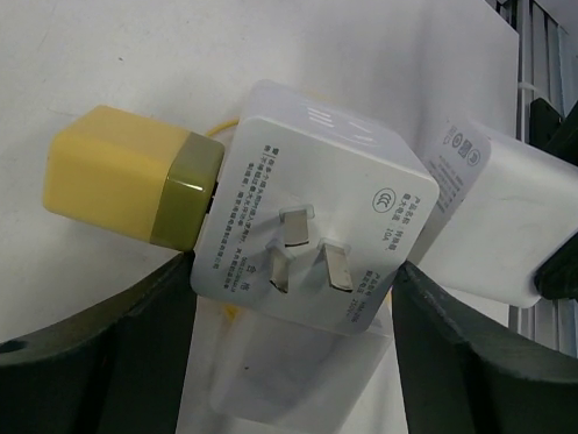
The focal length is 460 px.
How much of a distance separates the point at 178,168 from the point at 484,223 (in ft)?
0.307

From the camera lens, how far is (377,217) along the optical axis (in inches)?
4.83

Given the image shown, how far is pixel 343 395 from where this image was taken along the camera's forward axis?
0.157 m

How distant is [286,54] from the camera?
0.288 metres

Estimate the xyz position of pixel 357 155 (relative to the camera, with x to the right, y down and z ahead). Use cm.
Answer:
(1.8, -1.6, 11.5)

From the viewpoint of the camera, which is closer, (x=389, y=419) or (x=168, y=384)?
(x=168, y=384)

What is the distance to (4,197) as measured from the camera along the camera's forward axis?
17.9 cm

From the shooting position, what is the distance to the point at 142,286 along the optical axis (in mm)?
115

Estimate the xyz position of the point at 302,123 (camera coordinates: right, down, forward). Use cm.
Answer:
(0.4, -2.4, 11.9)

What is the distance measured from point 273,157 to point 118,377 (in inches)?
2.35

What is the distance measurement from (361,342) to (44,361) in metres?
0.104

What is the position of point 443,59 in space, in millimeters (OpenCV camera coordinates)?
(135, -138, 389)

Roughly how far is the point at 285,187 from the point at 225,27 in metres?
0.187

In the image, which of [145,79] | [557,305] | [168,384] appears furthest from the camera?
[557,305]

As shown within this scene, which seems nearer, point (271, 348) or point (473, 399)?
point (473, 399)

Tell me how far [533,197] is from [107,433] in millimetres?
127

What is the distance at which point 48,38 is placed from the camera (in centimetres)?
21.1

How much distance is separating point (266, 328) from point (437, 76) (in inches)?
12.01

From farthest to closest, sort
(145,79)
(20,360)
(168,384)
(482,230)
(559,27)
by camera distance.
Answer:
1. (559,27)
2. (145,79)
3. (482,230)
4. (168,384)
5. (20,360)

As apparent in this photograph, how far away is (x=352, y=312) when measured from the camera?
0.447 feet

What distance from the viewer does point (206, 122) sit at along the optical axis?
0.238 meters

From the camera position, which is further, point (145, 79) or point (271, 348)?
point (145, 79)

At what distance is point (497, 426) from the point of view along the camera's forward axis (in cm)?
6.1
